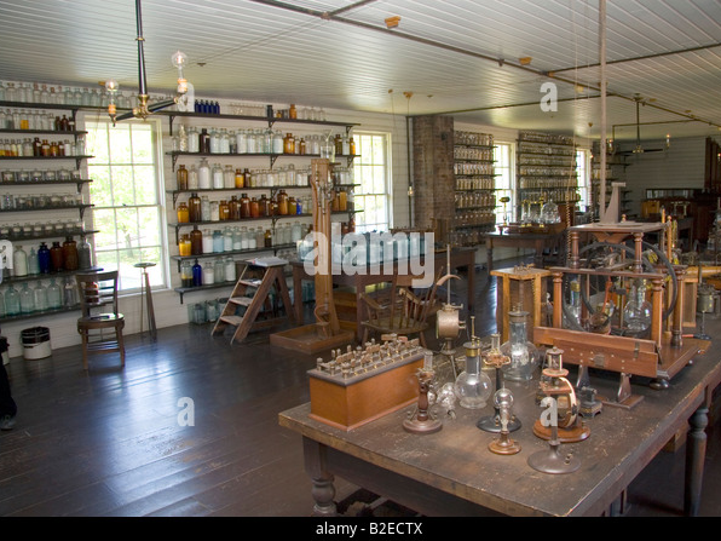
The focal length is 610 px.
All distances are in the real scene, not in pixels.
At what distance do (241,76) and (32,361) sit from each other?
3.69m

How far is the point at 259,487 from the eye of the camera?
3.31 meters

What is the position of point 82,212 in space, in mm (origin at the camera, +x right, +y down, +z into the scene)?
(-3122, -653, 6912)

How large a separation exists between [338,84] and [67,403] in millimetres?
4628

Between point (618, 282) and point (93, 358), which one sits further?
point (93, 358)

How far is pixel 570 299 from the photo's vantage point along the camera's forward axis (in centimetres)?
283

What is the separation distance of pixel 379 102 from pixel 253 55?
11.6 feet

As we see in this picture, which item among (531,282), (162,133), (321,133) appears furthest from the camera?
(321,133)

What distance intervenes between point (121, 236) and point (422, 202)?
553cm

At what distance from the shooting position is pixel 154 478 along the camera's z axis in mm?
3491

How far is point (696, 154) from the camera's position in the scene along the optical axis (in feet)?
55.9

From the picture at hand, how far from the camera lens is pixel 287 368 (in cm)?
564

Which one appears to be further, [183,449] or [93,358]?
[93,358]

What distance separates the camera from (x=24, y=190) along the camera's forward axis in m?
6.56

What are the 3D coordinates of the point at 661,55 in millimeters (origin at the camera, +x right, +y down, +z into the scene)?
(3073, -2201, 6196)

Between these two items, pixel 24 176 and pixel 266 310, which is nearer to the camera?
pixel 24 176

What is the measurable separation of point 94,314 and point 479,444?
623cm

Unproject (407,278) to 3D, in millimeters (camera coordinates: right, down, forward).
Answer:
(419, 76, 5475)

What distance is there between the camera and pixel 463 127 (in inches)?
478

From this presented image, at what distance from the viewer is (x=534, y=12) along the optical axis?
4630 millimetres

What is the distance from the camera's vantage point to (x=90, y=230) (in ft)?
22.6

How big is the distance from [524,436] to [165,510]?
200 centimetres

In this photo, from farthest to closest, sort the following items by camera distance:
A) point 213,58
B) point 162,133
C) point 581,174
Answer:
point 581,174 > point 162,133 > point 213,58
